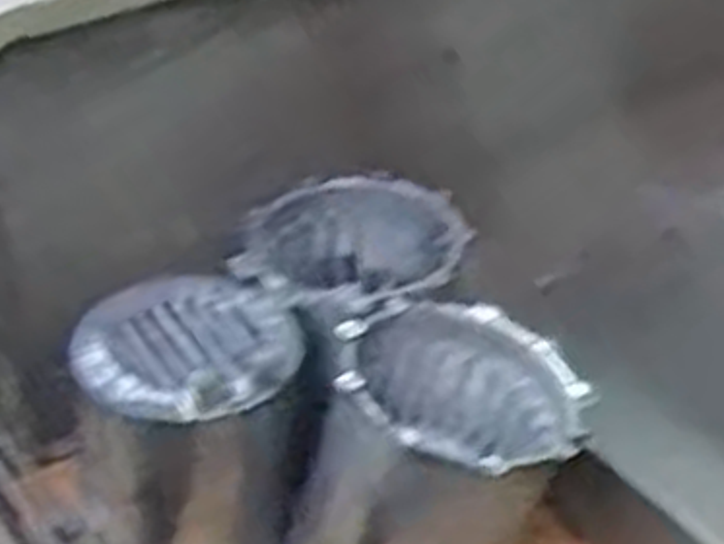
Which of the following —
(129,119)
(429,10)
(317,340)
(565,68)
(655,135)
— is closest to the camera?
(317,340)

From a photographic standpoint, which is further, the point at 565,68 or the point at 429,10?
the point at 565,68

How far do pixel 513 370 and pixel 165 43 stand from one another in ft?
0.66

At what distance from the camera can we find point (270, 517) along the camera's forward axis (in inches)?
22.60

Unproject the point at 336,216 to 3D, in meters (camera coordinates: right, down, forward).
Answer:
(-0.012, -0.026, 0.640)

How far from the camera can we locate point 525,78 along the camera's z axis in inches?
30.37

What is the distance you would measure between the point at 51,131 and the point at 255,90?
10.0 centimetres

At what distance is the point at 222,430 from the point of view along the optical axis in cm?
55.1

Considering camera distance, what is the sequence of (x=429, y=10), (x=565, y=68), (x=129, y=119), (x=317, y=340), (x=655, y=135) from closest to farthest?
(x=317, y=340), (x=129, y=119), (x=429, y=10), (x=565, y=68), (x=655, y=135)

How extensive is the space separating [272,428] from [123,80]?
0.537 feet

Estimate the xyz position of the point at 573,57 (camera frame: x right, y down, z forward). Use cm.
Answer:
(12.0, -12.2, 77.9)

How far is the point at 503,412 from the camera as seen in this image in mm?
569

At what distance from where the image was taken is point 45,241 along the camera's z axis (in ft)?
2.02

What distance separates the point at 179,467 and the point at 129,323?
0.198 ft

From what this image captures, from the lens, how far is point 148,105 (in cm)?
61.3

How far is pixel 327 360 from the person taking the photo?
0.54m

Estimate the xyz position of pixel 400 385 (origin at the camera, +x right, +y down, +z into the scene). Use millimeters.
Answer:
(16, 46, 571)

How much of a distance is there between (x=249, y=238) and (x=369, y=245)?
2.51 inches

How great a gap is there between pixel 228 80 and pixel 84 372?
16.3cm

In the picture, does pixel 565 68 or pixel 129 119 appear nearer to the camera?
pixel 129 119

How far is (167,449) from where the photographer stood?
550mm

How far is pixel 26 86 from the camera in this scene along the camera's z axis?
55.9cm

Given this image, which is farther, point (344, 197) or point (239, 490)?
point (344, 197)
